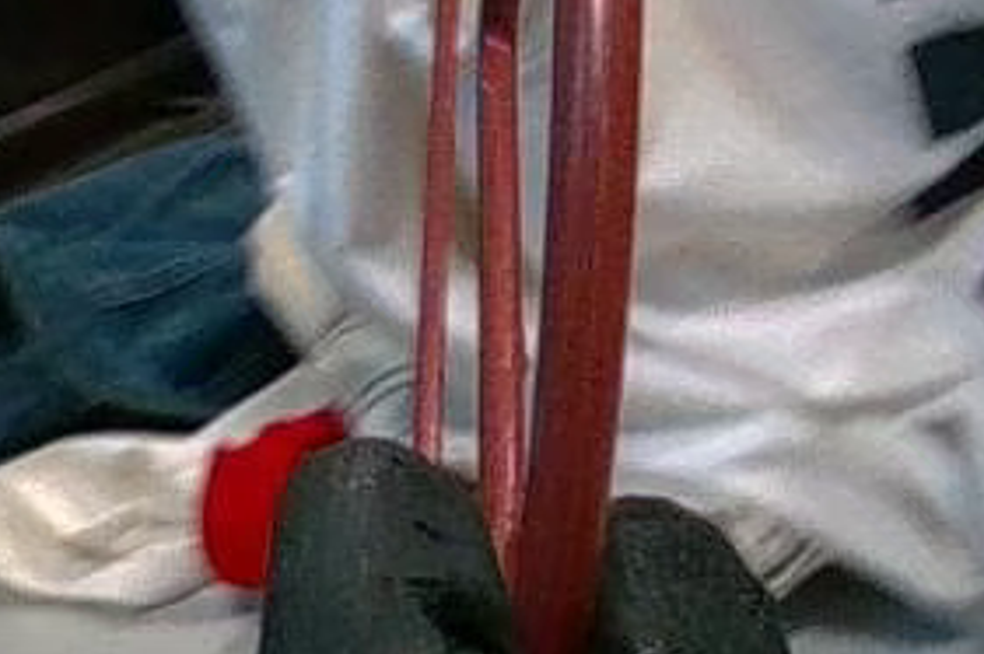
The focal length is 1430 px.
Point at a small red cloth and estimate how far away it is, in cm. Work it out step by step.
Pixel: (246, 480)
Opposite edges: (213, 567), (294, 416)
Apparent span = sqrt((294 - 213)^2 + (567 - 416)^2) = 171 px
True span ≈ 5.1 cm
Depth = focal length * true span / apparent span = 1430 * 5.1 / 171 = 42.6 cm
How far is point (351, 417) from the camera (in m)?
0.372
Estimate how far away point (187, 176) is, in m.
0.660
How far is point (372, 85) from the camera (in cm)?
28.0
